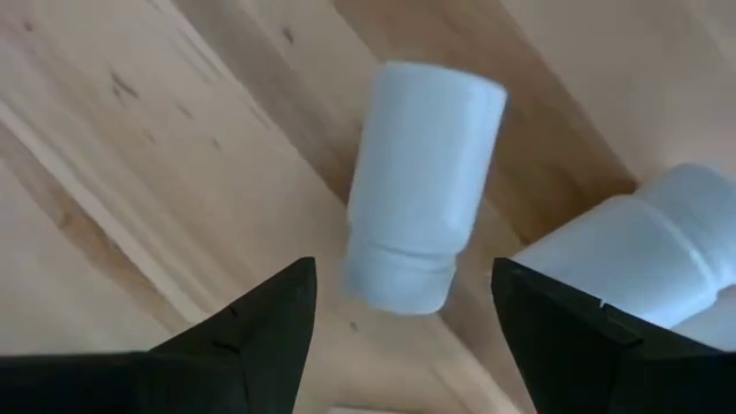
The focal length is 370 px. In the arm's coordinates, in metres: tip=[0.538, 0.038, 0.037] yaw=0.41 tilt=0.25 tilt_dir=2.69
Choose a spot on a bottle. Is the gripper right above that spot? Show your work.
Bottle: at (422, 183)
Spot straight below the gripper: (409, 270)
Error right in the image ≈ 0.003 m
Error up in the image ≈ 0.026 m
Image right, in the arm's axes = (cos(yaw), sin(yaw)) = (cos(0.41), sin(0.41)) = (0.917, 0.399)
Image up, in the arm's axes = (-sin(yaw), cos(yaw)) = (-0.399, 0.917)
Move = error right · image right + error up · image up = 0.003 · (0.917, 0.399) + 0.026 · (-0.399, 0.917) = (-0.008, 0.025) m
Goal = tip + move = (0.538, 0.038) + (-0.008, 0.025) = (0.530, 0.063) m
Distance to move = √((-0.008)² + 0.025²) = 0.026 m
Lined up (within 0.02 m)? 0.026 ≥ 0.02, so no
